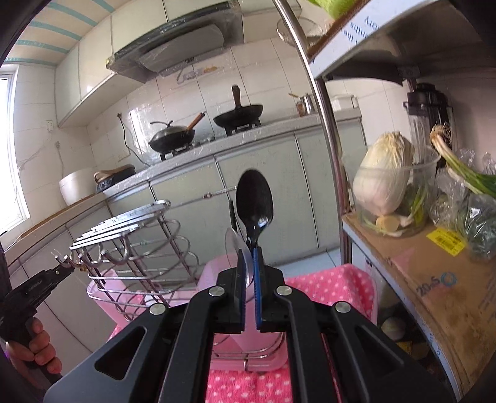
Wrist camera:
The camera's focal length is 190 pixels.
Q: In a largest-first ranking, would it be wrong to place the black spoon seen at (254, 196) ahead of the cabbage seen at (379, 183)?
A: yes
Q: After a horizontal flip of the picture, which one should I tell a viewer is the rightmost, the black spoon seen at (254, 196) or the cabbage seen at (379, 183)?
A: the black spoon
Q: For which would a laser rangefinder at the camera measure a longer light flight time: the black spoon seen at (254, 196) or the cabbage seen at (379, 183)?
A: the cabbage
Q: Should I tell someone to clear more table space for the cabbage seen at (379, 183) than for the black spoon seen at (254, 196)?
A: yes
Q: If this photo were flipped vertically, which side of the cabbage seen at (379, 183) would the black spoon seen at (254, 196) appear on, left or right?
A: left
Q: Moving straight at a fixed speed, which of the cabbage seen at (379, 183) or the black spoon seen at (254, 196) would take the camera fewer seconds to touch?
A: the black spoon
